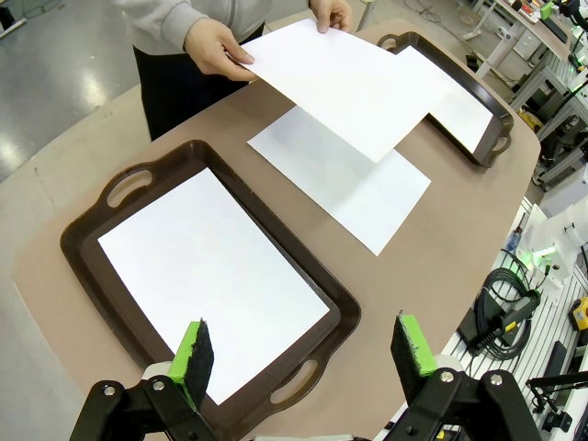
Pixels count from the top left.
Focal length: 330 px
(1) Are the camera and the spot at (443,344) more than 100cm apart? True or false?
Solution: false
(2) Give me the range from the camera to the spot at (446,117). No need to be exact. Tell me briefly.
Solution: Roughly 70cm from the viewpoint.
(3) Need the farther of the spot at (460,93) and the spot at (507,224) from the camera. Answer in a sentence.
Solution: The spot at (460,93) is more distant.
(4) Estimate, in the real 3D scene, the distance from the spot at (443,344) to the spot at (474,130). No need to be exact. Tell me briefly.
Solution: Around 52cm.
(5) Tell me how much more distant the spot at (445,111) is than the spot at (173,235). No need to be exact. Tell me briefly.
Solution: by 24cm
